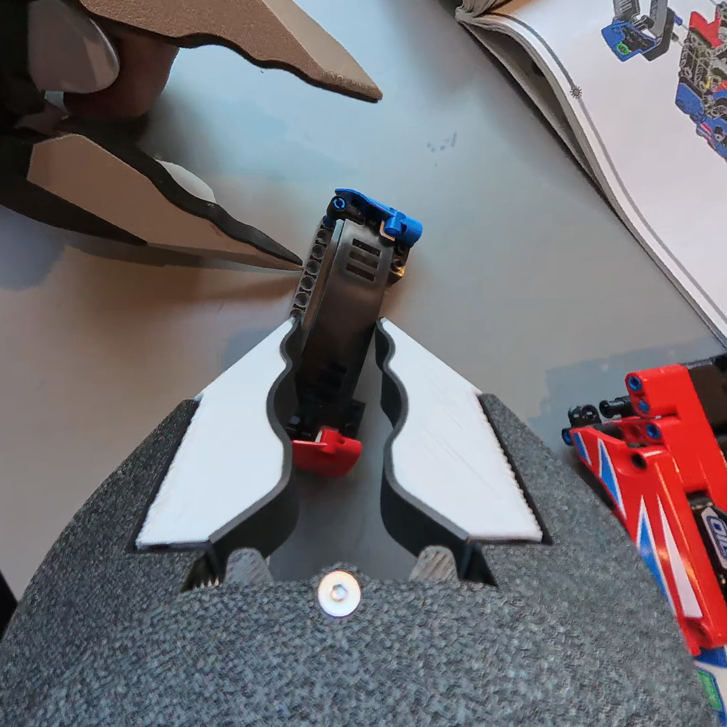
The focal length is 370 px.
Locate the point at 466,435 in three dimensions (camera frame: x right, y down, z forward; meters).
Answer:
(0.023, 0.016, 0.085)

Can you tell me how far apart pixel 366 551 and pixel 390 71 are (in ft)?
0.803

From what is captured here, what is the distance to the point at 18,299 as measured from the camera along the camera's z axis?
0.163 meters

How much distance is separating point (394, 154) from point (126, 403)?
0.180 m

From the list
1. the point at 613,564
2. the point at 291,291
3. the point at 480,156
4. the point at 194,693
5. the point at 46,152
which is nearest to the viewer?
the point at 194,693

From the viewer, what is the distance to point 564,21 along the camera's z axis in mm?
187

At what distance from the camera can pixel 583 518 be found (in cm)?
6.9

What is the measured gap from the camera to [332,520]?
154 mm

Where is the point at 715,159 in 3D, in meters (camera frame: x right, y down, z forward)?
(0.178, -0.104, 0.196)

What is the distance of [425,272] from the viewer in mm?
179

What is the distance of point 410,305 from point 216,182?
117mm

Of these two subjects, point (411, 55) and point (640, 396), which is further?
point (411, 55)

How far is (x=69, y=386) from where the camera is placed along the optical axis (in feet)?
0.515

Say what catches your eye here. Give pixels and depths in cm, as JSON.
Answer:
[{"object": "sub-assembly", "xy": [345, 301], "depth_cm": 14.6}, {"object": "open instruction booklet", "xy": [614, 64], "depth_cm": 18.8}, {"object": "grey table", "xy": [496, 253], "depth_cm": 18.4}]

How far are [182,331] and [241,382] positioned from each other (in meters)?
0.088

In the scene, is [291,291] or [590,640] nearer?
[590,640]

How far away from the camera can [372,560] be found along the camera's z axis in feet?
0.499

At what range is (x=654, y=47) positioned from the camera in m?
0.193
